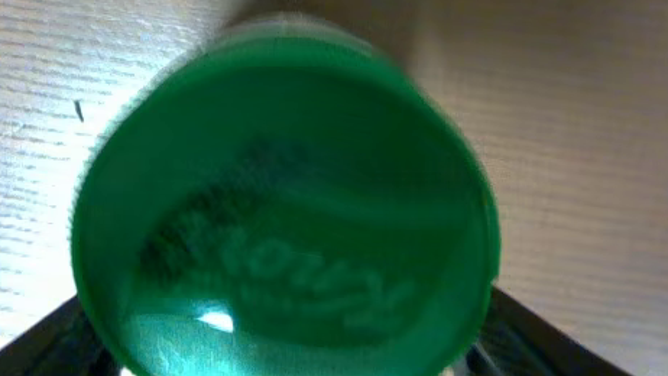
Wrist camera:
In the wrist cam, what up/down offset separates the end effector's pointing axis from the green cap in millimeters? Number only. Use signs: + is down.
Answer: -28
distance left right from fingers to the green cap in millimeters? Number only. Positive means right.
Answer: 2
